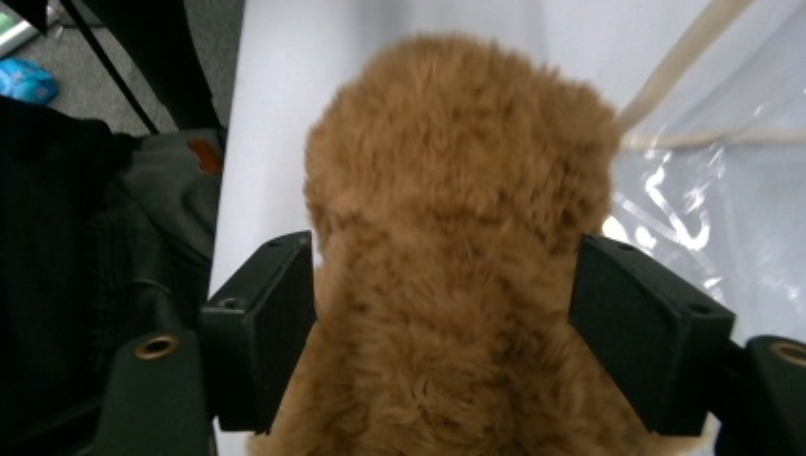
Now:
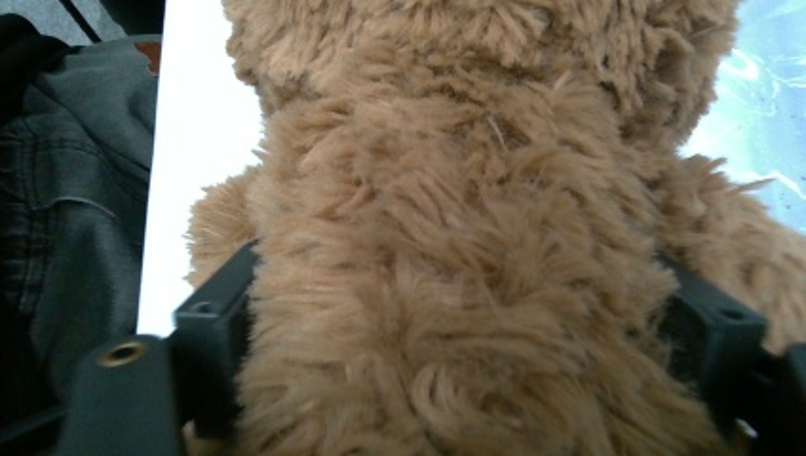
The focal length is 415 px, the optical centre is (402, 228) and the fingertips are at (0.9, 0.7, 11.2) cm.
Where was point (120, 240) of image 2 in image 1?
[174, 312]
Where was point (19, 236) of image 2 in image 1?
[99, 310]
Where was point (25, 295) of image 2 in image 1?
[100, 358]
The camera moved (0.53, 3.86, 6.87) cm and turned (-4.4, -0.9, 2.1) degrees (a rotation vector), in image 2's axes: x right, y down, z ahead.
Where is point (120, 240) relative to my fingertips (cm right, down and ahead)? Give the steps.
Match in image 1: (174, 312)
Lens distortion: small
Without the rotation = (174, 312) rotated by (4.4, 0.9, -2.1) degrees = (188, 287)
Disparity in x = 188 − 120 = 68 px
Pixels from centre = 188 − 402 = -214 px
Depth = (focal length × move right − pixels from centre × move ahead) / disparity = (415 × 0.53 − (-214) × 6.87) / 68 = (219.95 − (-1470.18)) / 68 = 1690.13 / 68 = 24.9 cm
Right of the camera ≈ -17.1 cm
Down from the camera ≈ 0.7 cm
From the fingertips = (right, down, depth) − fingertips = (-17.1, 0.7, 24.9) − (0.9, 0.7, 11.2) = (-18.0, 0.0, 13.7) cm
If I closed now, would that point be between the fingertips? no
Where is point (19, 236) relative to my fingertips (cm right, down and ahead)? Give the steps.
Match in image 1: (99, 310)
Lens distortion: small
Without the rotation = (99, 310) rotated by (4.4, 0.9, -2.1) degrees = (115, 287)
Disparity in x = 115 − 19 = 96 px
Pixels from centre = 115 − 402 = -287 px
Depth = (focal length × move right − pixels from centre × move ahead) / disparity = (415 × 0.53 − (-287) × 6.87) / 96 = (219.95 − (-1971.69)) / 96 = 2191.64 / 96 = 22.8 cm
Right of the camera ≈ -21.3 cm
Down from the camera ≈ 0.5 cm
From the fingertips = (right, down, depth) − fingertips = (-21.3, 0.5, 22.8) − (0.9, 0.7, 11.2) = (-22.2, -0.2, 11.6) cm
If I closed now, would that point be between the fingertips? no
